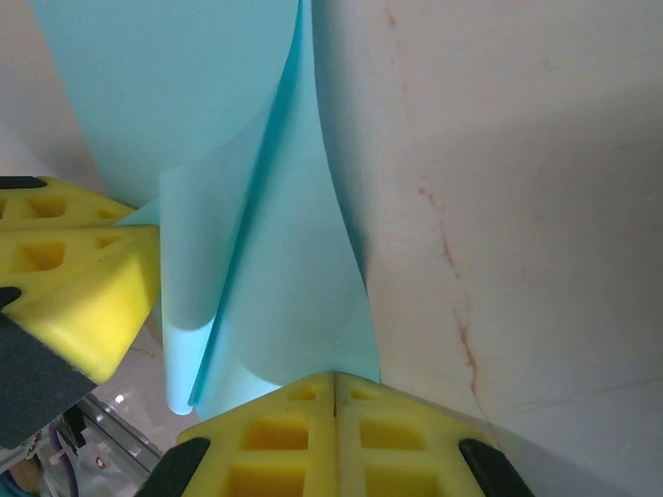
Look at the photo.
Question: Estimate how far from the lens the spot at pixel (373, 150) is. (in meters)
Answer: around 0.065 meters

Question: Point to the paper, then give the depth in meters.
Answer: (290, 290), 0.088 meters

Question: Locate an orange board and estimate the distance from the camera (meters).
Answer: There isn't an orange board in this view.

